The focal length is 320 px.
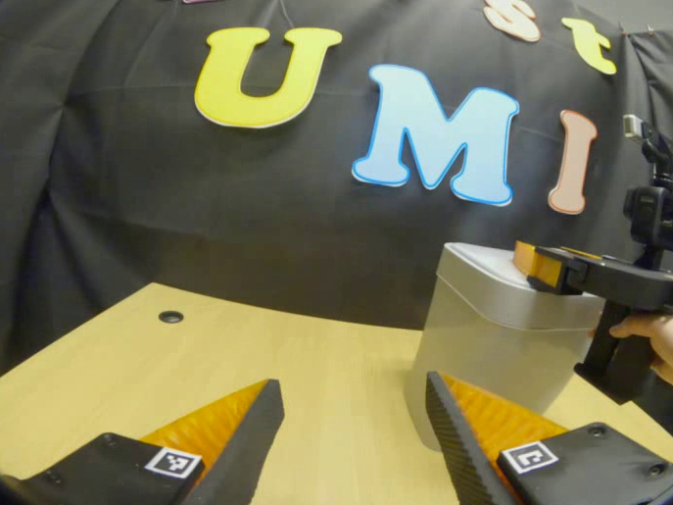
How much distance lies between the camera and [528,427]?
8.3cm

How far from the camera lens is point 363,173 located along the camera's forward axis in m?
0.694

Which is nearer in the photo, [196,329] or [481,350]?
[481,350]

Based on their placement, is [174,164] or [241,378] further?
[174,164]

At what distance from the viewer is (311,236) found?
734 millimetres

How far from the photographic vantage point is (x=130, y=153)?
662 millimetres

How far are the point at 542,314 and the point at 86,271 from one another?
43.17 inches

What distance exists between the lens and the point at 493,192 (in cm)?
70.7

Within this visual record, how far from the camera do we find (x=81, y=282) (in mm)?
751

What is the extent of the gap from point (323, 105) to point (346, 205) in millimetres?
277

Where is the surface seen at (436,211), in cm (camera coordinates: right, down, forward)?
(24.2, -11.2, 72.4)

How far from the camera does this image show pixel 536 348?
28.6cm

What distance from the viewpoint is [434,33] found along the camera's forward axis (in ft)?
1.990

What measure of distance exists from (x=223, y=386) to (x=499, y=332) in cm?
42.6

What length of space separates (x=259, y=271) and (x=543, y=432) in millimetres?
727

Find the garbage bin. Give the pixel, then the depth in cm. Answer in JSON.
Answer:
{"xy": [498, 343], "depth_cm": 29.4}

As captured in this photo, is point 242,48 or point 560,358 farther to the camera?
point 242,48

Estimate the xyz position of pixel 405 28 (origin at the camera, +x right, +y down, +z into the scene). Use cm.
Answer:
(17.2, -65.9, 60.3)
